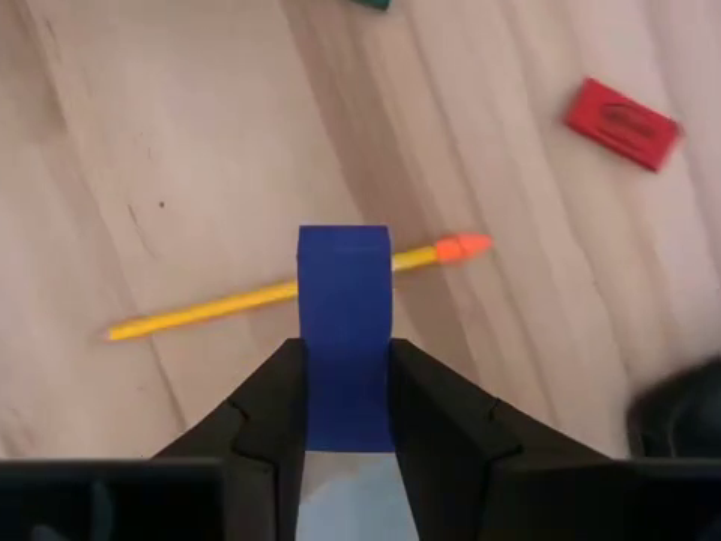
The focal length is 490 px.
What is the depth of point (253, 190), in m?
0.224
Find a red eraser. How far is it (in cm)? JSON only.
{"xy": [622, 120], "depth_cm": 20.6}
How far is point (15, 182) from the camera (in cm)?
23.0
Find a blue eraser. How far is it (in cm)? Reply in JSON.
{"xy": [343, 301], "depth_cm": 10.2}
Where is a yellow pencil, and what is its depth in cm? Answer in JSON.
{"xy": [266, 299], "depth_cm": 22.5}
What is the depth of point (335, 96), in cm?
21.8
